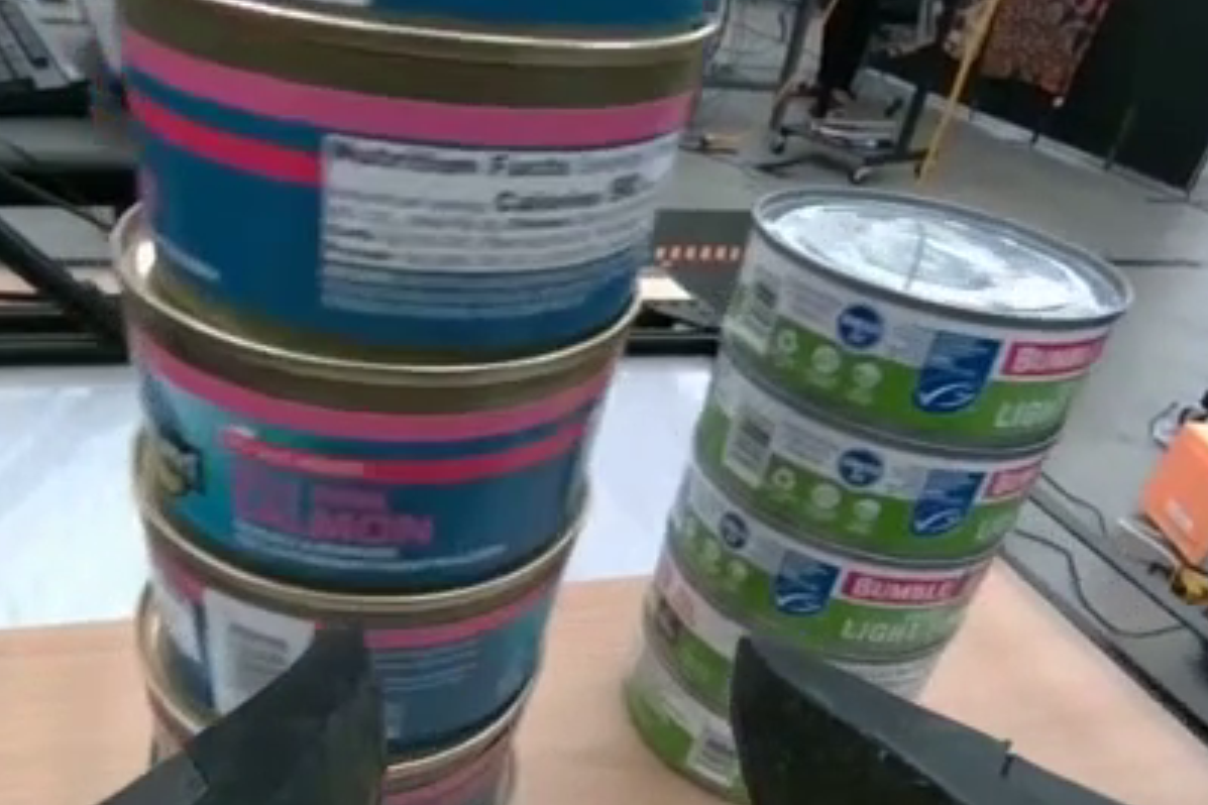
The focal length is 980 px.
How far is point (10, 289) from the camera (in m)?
0.799
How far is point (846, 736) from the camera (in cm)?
7.7
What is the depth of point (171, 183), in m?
0.128
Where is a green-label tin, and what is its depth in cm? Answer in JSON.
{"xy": [894, 497], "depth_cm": 22.0}
